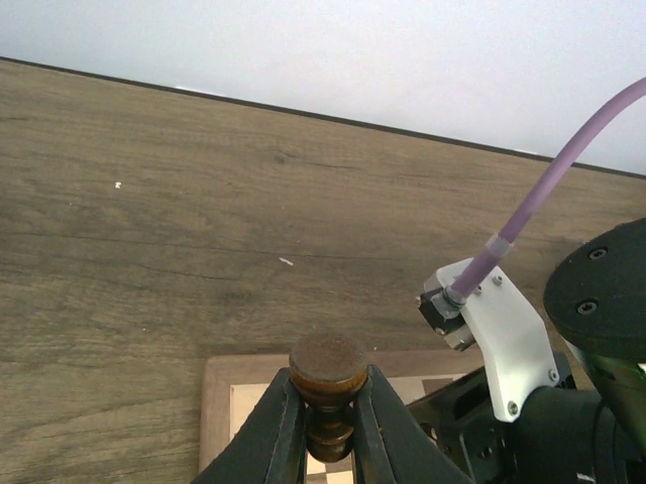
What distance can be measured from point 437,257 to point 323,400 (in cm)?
39.6

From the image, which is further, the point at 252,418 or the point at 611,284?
the point at 611,284

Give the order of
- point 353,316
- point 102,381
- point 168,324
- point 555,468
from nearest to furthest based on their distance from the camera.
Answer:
point 555,468, point 102,381, point 168,324, point 353,316

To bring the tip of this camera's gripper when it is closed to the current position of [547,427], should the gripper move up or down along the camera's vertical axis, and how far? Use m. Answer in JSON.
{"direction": "down", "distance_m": 0.044}

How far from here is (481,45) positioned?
514 millimetres

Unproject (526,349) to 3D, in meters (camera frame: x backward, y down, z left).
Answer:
(-0.193, 0.051, -0.098)

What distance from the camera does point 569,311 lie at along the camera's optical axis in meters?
0.115

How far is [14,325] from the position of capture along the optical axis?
0.290 m

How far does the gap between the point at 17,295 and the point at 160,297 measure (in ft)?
0.341

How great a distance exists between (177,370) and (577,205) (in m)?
0.599

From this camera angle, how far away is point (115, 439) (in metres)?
0.267

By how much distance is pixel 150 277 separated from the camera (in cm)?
34.2

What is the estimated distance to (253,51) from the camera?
1.620ft

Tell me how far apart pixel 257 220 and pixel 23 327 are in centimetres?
21.4

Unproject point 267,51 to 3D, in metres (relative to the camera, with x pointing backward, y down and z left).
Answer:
(-0.495, -0.244, 0.075)

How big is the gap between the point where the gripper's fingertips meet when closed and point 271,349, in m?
0.250

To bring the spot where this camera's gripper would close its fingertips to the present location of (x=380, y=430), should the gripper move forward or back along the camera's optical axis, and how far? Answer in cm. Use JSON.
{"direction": "back", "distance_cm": 3.4}

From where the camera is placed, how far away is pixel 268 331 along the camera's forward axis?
0.344 m

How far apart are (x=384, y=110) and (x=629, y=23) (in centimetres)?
32.8

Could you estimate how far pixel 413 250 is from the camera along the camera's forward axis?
447 millimetres

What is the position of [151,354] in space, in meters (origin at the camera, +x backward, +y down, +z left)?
(-0.306, 0.085, 0.136)

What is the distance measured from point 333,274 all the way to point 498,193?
302 mm

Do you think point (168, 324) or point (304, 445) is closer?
point (304, 445)

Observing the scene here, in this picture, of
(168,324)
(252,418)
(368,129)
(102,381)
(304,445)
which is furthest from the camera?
(368,129)

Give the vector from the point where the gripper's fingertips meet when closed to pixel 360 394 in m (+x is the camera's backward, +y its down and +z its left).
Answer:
(0.019, -0.006, -0.006)

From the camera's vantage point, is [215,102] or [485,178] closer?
[215,102]

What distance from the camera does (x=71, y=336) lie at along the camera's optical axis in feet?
0.974
